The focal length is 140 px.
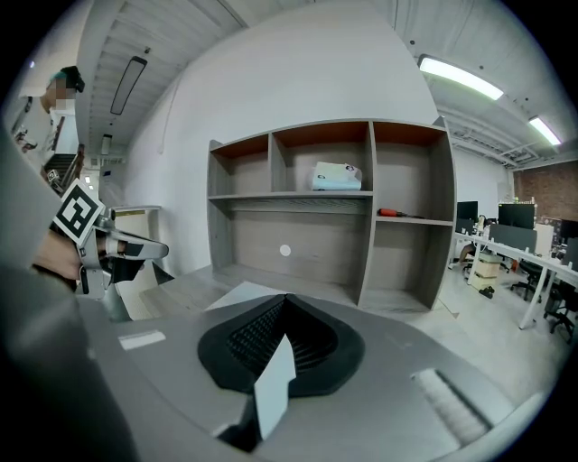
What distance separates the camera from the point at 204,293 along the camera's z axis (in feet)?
1.309

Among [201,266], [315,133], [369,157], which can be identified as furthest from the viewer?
[201,266]

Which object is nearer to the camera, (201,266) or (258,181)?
(258,181)

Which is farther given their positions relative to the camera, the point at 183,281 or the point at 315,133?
the point at 183,281

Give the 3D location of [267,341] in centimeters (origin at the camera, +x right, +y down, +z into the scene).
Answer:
(-1.4, 7.9, 8.0)

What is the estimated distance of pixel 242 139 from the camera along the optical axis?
42.9 centimetres

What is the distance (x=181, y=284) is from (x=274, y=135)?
2.097 feet

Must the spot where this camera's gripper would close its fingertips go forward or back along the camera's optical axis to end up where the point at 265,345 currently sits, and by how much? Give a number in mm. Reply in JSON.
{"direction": "back", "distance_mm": 29}

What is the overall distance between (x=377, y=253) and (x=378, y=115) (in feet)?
1.678

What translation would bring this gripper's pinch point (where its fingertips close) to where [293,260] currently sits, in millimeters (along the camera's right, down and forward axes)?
(27, 77, 450)

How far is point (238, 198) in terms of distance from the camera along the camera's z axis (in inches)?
21.61

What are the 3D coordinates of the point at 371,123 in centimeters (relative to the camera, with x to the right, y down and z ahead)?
(22.4, -28.5, 28.0)

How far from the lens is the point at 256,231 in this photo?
605 millimetres

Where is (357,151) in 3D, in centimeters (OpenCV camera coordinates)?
(24.1, -27.3, 41.2)

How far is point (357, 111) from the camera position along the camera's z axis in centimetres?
38.6

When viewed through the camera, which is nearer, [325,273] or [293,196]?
[293,196]

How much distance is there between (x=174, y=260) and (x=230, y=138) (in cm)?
108.8

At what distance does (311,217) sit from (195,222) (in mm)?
734

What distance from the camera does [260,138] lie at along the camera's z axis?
0.425m

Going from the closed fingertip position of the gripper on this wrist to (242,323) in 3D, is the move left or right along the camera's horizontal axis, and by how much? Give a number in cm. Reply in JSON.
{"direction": "left", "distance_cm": 1.8}

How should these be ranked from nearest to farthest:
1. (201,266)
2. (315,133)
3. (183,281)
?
(315,133) → (183,281) → (201,266)

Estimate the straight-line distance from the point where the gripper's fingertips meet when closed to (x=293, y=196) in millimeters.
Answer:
347

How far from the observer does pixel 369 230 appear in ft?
1.086

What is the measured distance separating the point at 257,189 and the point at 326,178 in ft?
1.081

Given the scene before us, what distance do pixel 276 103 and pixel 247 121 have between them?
0.170m

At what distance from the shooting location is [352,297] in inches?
15.88

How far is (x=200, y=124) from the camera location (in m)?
0.683
